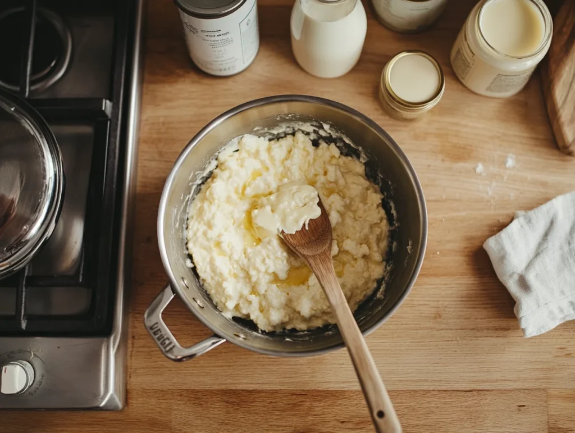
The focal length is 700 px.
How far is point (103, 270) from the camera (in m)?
0.667
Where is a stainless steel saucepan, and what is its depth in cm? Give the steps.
Pixel: (257, 122)
Endpoints: (144, 318), (404, 157)
Apparent size = √((404 - 144)² + (318 - 157)²) = 306 px
True size ≈ 28.7 cm
Distance = focal length × true size / apparent size = 700 × 28.7 / 306 = 65.7 cm
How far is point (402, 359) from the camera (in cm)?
69.6
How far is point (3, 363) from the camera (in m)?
0.664
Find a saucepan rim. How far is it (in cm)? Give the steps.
Pixel: (274, 101)
Endpoints: (159, 212), (426, 214)
Apparent size = √((426 - 159)² + (214 - 212)²) = 267 px
True size ≈ 24.0 cm
Distance = focal length × true size / apparent size = 700 × 24.0 / 267 = 62.9 cm
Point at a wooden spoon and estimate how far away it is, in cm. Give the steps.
Pixel: (346, 323)
Endpoints: (309, 223), (391, 432)
Apparent size = √((391 - 309)² + (432 - 223)²) = 225 px
True size ≈ 19.6 cm
Distance = focal length × true size / apparent size = 700 × 19.6 / 225 = 61.0 cm
